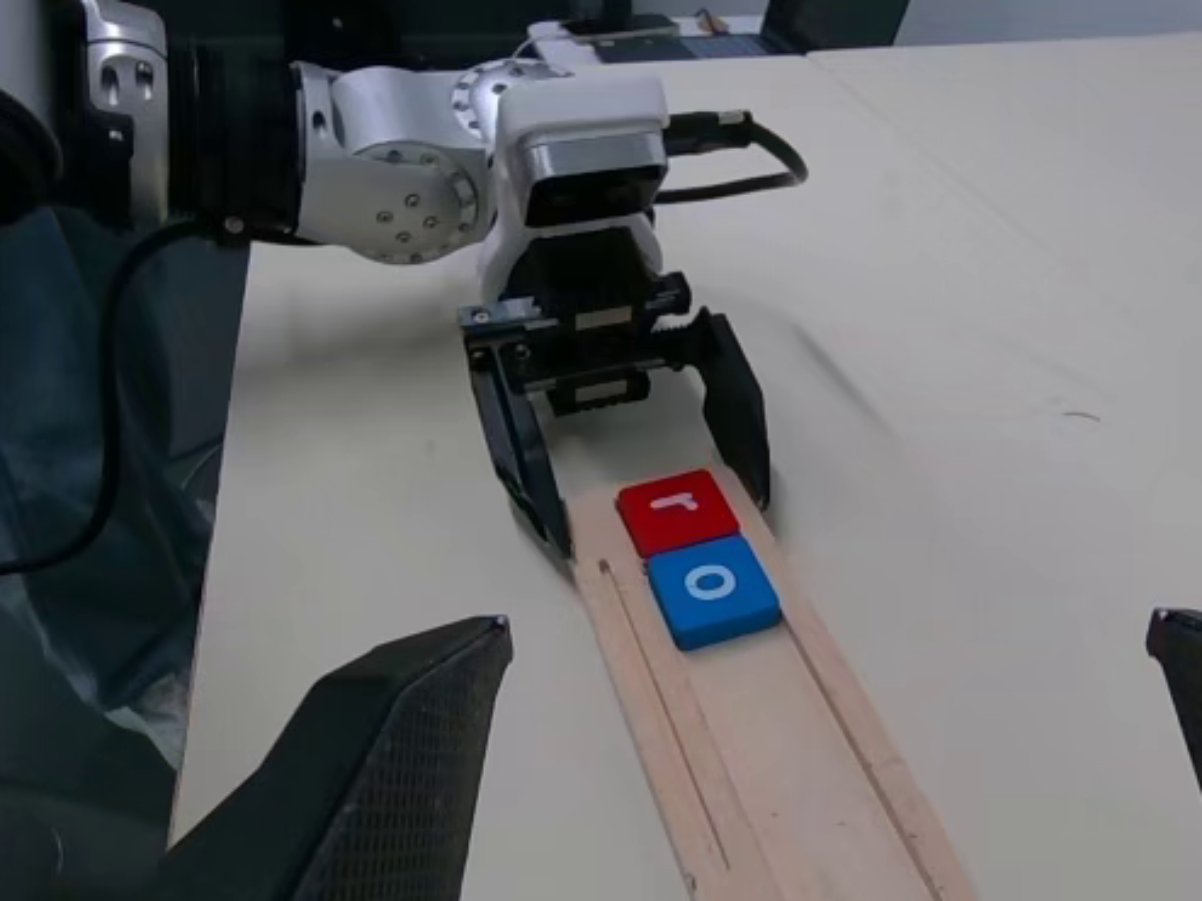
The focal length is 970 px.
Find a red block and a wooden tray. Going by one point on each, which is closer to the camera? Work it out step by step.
Red block: pixel (671, 513), depth: about 29.8 cm
Wooden tray: pixel (812, 848), depth: about 22.5 cm
Comparison: 22.5 < 29.8
Closer: wooden tray
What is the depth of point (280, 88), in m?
0.314
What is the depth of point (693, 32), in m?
1.091
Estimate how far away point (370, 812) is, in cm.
6.8
